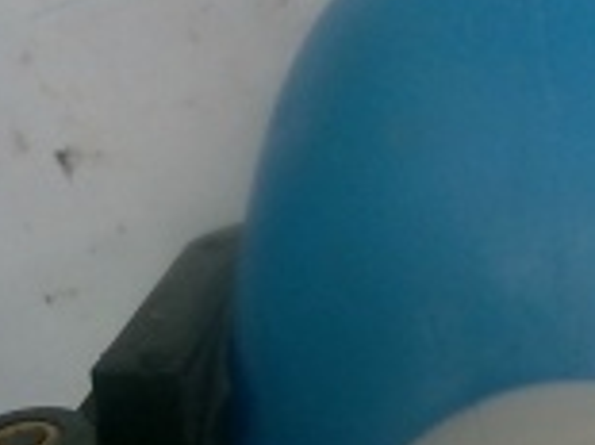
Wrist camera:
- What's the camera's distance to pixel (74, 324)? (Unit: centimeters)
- Roughly 26.4 cm.
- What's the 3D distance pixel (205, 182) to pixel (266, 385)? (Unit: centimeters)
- Roughly 17.6 cm.
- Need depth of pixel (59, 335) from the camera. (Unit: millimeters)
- Roughly 265 mm.
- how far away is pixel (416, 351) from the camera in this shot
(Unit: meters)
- Roughly 0.070 m.
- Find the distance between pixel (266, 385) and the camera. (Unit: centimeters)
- Roughly 7.9 cm.
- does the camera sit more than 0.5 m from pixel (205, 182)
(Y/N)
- N.
